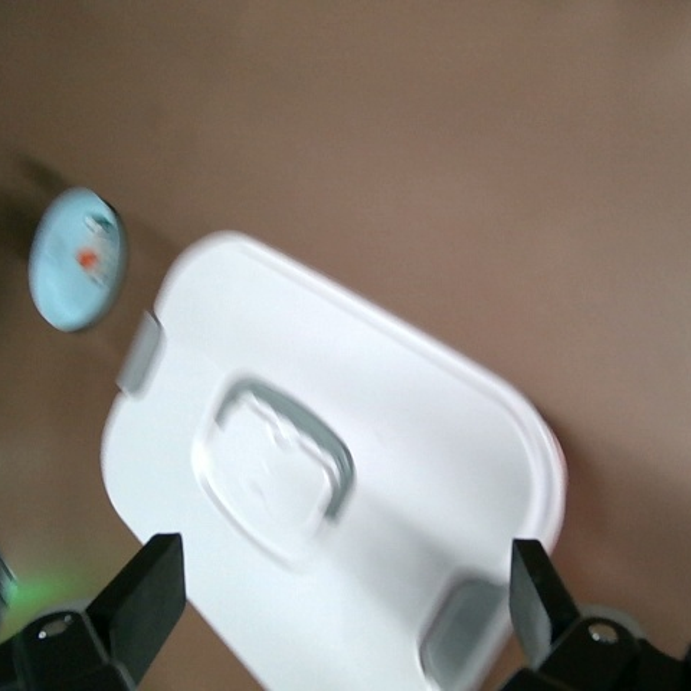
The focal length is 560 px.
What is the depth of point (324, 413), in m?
0.342
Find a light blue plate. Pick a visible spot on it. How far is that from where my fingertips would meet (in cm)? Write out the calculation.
Where the fingertips would meet: pixel (352, 551), depth ≈ 16.4 cm
Light blue plate: pixel (77, 267), depth ≈ 73.9 cm
Ahead = object depth − fingertip depth = 73.9 − 16.4 = 57.5 cm
Right of the fingertips ≈ -40.6 cm
Down from the fingertips ≈ -16.8 cm
Straight-line distance = √(ahead² + right² + down²) = √(57.5² + (-40.6)² + (-16.8)²) = 72.4 cm
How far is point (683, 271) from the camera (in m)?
0.392
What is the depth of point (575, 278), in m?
0.428
